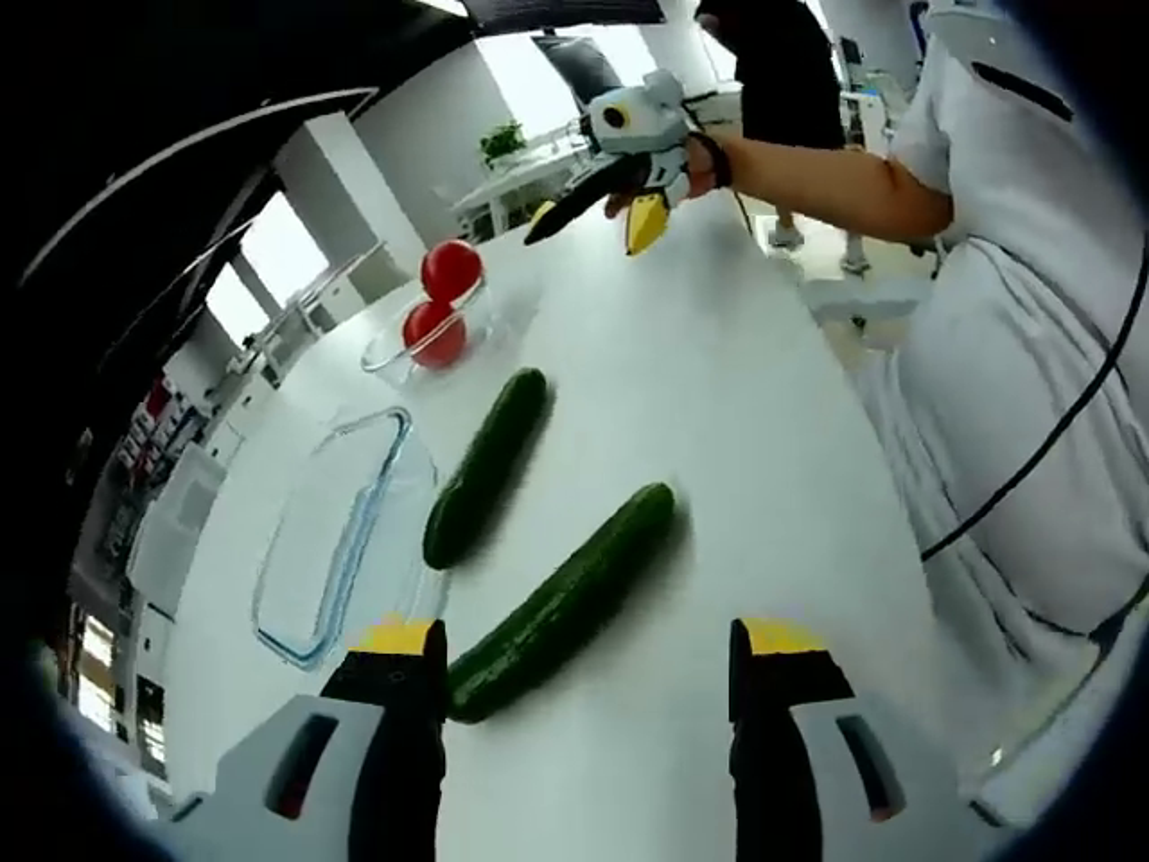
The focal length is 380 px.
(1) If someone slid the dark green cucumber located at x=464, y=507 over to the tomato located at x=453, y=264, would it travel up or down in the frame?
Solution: up
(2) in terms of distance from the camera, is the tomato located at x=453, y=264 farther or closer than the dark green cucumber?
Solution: farther
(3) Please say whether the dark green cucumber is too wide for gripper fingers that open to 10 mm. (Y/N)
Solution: Y
